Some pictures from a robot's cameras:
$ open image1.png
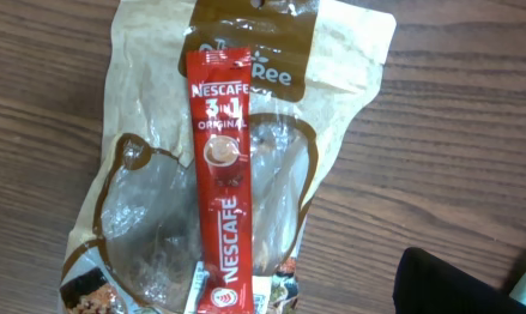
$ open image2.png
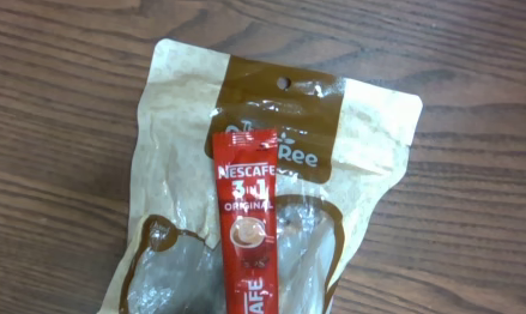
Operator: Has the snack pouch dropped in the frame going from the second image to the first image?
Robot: no
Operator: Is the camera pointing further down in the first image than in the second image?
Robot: yes
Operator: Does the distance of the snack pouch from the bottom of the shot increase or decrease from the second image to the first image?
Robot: increase
